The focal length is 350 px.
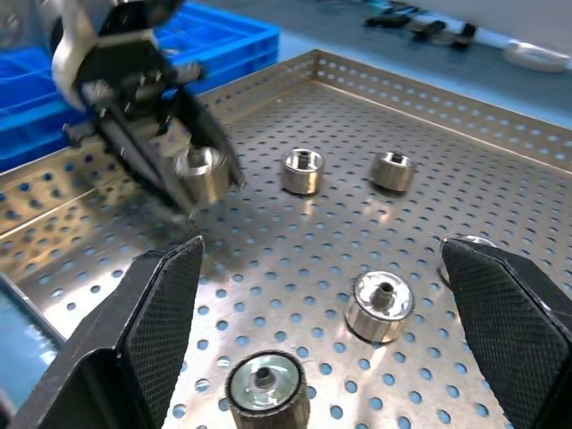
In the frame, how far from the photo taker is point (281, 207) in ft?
0.932

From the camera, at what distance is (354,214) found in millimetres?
286

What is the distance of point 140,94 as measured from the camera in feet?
0.748

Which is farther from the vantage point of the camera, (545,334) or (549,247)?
(549,247)

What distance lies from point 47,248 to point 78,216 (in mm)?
31

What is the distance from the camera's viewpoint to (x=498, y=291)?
0.251 feet

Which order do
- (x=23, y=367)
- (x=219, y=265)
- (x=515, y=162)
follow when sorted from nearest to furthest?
(x=23, y=367) < (x=219, y=265) < (x=515, y=162)

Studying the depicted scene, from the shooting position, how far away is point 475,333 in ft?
0.281

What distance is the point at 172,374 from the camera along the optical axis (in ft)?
0.252

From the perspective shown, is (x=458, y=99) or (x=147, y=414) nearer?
(x=147, y=414)

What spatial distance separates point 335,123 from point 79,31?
0.261m

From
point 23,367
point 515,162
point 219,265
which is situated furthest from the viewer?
point 515,162

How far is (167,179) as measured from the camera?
8.20 inches

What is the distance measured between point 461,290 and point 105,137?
210 mm

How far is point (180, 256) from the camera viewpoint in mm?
86

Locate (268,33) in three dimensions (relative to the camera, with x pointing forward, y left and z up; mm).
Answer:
(417, 14, 215)

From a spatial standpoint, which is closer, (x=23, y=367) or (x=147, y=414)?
(x=147, y=414)

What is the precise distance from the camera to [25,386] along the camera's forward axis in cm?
17.9

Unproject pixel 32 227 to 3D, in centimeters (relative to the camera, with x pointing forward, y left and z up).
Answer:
(24.6, 17.4, -0.9)

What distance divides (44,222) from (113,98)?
0.350ft

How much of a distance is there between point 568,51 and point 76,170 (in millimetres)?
759

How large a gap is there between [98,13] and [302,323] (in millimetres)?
211

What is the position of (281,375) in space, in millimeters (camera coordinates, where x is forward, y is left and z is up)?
(147, -1, -68)
